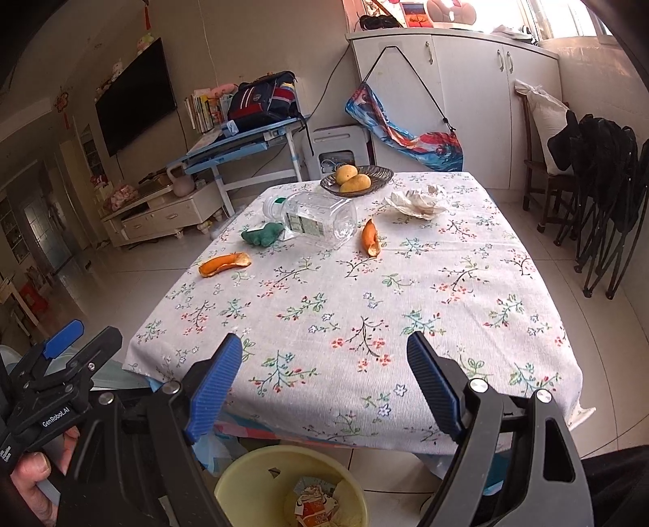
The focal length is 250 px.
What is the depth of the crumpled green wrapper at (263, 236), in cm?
39.0
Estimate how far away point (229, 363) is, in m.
0.10
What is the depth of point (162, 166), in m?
1.72
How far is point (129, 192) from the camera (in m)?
1.70
